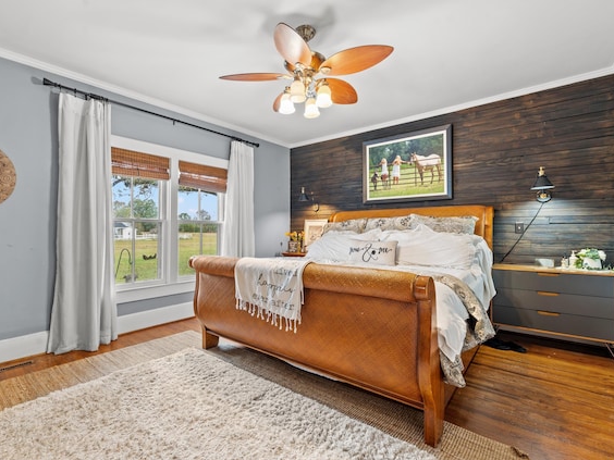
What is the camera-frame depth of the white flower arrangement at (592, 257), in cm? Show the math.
Edges: (574, 255), (606, 255)
Real size across the line of sight ~ 27.2 cm
Apparent size = 606 - 574 = 32 px
Focal length ~ 320 px
Depth = focal length * real size / apparent size = 320 * 27.2 / 32 = 272.0 cm
